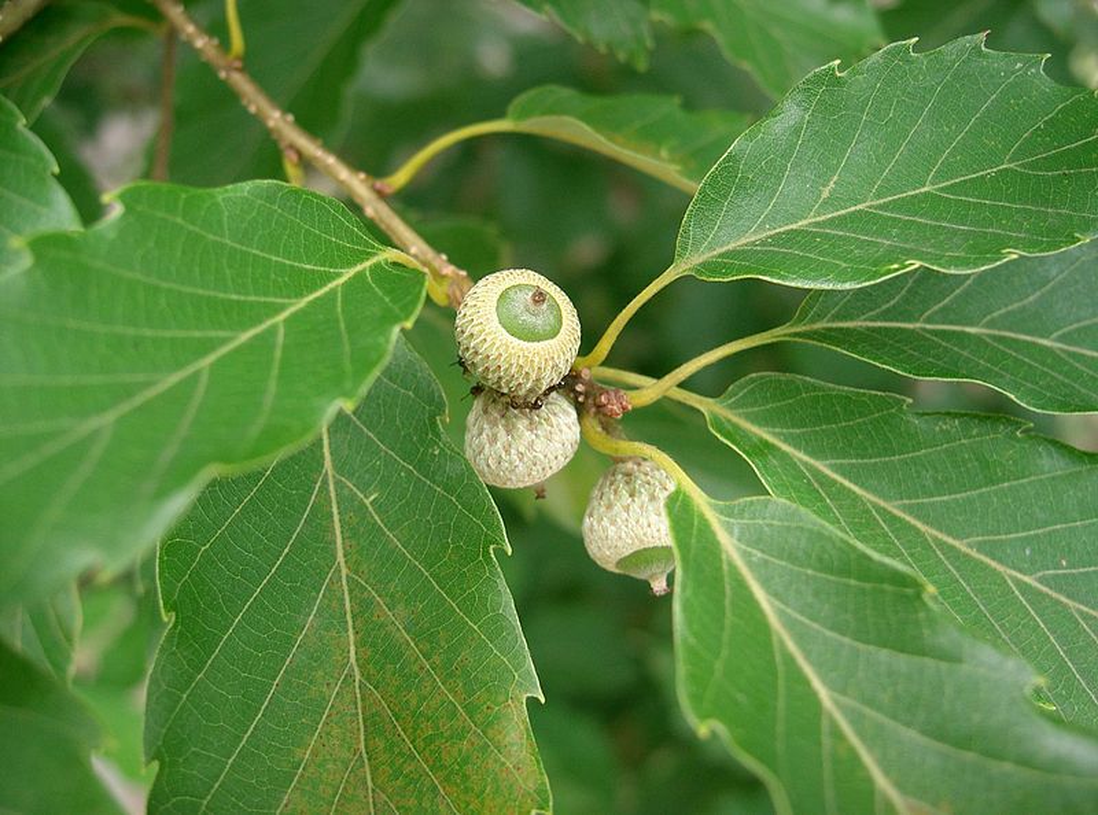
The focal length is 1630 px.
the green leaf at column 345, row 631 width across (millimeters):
43
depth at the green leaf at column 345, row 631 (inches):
7.2
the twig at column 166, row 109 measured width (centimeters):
0.2
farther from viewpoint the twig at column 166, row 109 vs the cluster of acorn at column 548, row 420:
twig
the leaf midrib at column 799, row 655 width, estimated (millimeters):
1
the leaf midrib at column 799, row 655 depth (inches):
6.4
